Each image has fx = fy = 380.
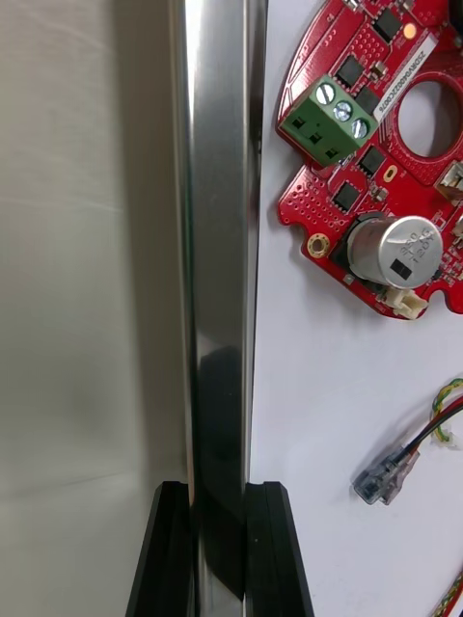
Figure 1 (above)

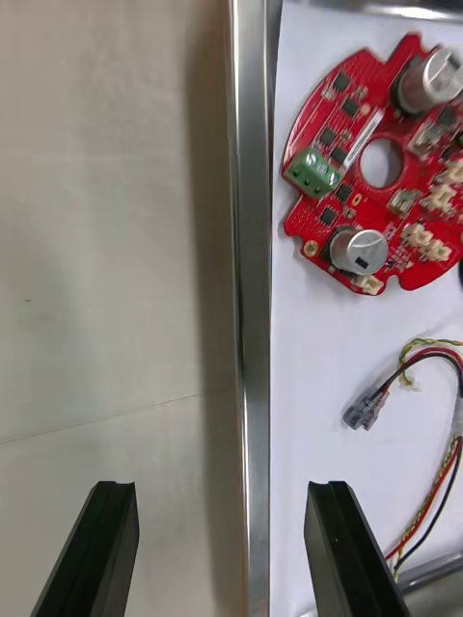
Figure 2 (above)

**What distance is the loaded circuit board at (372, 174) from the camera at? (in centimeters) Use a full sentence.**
The loaded circuit board at (372, 174) appears at a camera distance of 15.4 cm.

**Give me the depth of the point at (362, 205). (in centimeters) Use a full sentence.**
From the viewpoint of this photo, the point at (362, 205) is 15.3 cm away.

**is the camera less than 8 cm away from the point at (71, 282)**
Nope.

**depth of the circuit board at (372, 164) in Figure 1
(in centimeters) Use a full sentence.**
Looking through the camera, the circuit board at (372, 164) in Figure 1 is about 11.6 cm away.

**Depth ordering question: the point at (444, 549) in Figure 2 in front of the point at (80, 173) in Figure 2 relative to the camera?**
Nope.

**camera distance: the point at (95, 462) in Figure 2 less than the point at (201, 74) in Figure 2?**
Nope.

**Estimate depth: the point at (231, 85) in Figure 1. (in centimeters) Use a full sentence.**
The range from the camera to the point at (231, 85) in Figure 1 is 6.1 cm.

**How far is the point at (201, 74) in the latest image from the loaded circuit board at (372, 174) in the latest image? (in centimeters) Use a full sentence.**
The 3D distance between the point at (201, 74) in the latest image and the loaded circuit board at (372, 174) in the latest image comes to 7.8 cm.

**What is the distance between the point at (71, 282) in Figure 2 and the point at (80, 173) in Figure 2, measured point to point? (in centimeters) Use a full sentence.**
Measured point to point, the point at (71, 282) in Figure 2 and the point at (80, 173) in Figure 2 are 3.6 cm apart.

